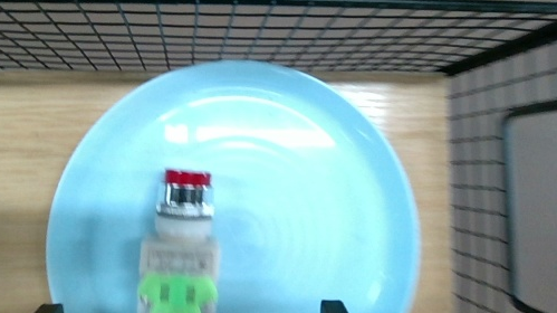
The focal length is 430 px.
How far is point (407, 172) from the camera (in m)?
0.257
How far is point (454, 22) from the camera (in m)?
0.201
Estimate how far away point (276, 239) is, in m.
0.242
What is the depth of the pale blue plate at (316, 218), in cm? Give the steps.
Physical size ≈ 19.5 cm
Opposite edges: (48, 236), (418, 236)
Apparent size = 418 - 48 = 370 px
Depth = focal length × physical size / apparent size = 430 × 19.5 / 370 = 22.7 cm
